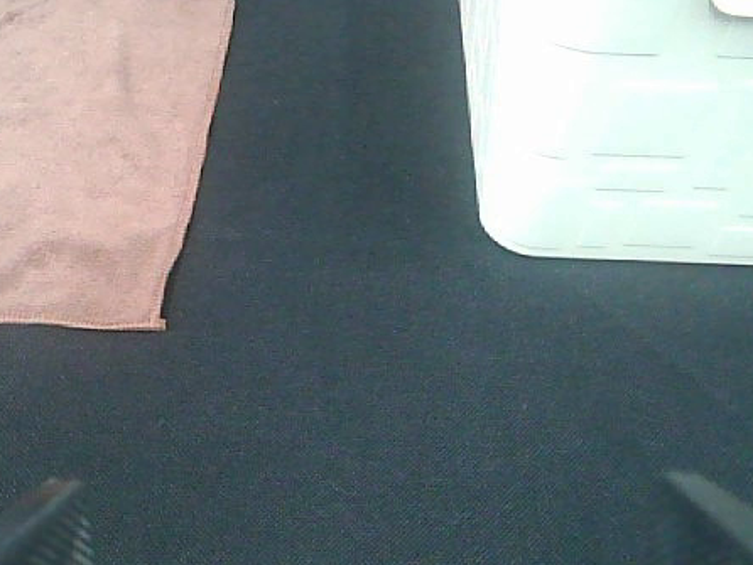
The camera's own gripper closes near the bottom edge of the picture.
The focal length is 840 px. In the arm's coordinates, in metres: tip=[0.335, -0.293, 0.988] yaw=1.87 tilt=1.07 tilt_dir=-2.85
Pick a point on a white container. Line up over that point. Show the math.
White container: at (679, 108)
Where the gripper would land: below the image
Offset right in the image ≈ 0.135 m
Offset up in the image ≈ 0.236 m
Image right, in the arm's axes = (cos(yaw), sin(yaw)) = (cos(1.87), sin(1.87)) = (-0.295, 0.956)
Image up, in the arm's axes = (-sin(yaw), cos(yaw)) = (-0.956, -0.295)
Move = offset right × image right + offset up × image up = 0.135 × (-0.295, 0.956) + 0.236 × (-0.956, -0.295) = (-0.265, 0.059) m
Target = tip + move = (0.335, -0.293) + (-0.265, 0.059) = (0.070, -0.234) m
Length of the move = √((-0.265)² + 0.059²) = 0.271 m
Lined up already (within 0.02 m)? 0.271 ≥ 0.02, so no
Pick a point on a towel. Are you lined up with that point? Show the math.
Towel: at (19, 125)
Where the gripper would land: below the image
Offset right in the image ≈ -0.189 m
Offset up in the image ≈ 0.354 m
Image right, in the arm's axes = (cos(yaw), sin(yaw)) = (cos(1.87), sin(1.87)) = (-0.295, 0.956)
Image up, in the arm's axes = (-sin(yaw), cos(yaw)) = (-0.956, -0.295)
Move = offset right × image right + offset up × image up = -0.189 × (-0.295, 0.956) + 0.354 × (-0.956, -0.295) = (-0.283, -0.285) m
Target = tip + move = (0.335, -0.293) + (-0.283, -0.285) = (0.052, -0.578) m
Length of the move = √((-0.283)² + (-0.285)²) = 0.402 m
Lined up (within 0.02 m)? 0.402 ≥ 0.02, so no
